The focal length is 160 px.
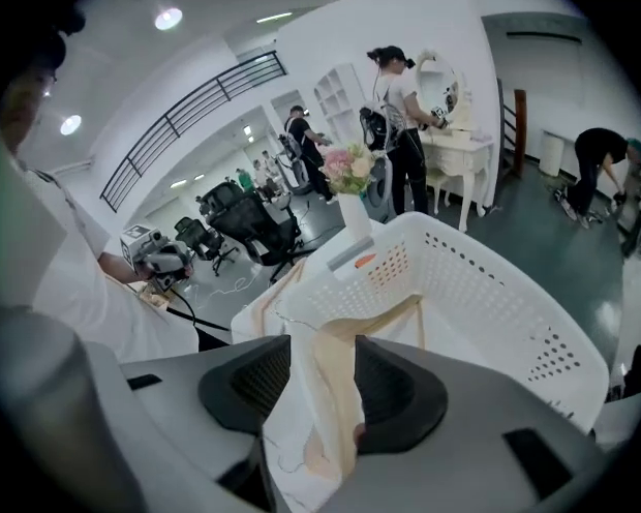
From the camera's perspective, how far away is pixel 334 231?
6.630 ft

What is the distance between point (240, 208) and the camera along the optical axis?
102.6 cm

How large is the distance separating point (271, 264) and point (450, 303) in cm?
141.3

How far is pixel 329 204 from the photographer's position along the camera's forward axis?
2582 millimetres

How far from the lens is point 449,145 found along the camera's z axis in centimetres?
87.6

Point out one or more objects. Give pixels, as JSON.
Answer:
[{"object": "smooth grey shell", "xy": [145, 428]}]

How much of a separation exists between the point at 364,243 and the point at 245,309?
21.48 inches

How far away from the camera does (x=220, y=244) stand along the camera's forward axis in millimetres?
2500

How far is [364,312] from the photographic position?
31.3 cm

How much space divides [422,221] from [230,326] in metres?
2.069

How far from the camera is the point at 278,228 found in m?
1.319

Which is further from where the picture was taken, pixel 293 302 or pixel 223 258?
pixel 223 258

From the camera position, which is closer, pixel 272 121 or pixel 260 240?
pixel 260 240

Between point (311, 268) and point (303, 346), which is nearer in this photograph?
point (303, 346)

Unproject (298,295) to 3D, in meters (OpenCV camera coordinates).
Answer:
(-0.034, 0.059, 0.232)

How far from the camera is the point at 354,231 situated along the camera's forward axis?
47.2 cm

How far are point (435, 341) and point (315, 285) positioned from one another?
27.9 cm

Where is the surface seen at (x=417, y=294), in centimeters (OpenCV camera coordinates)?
(22.6, 8.8, 32.5)
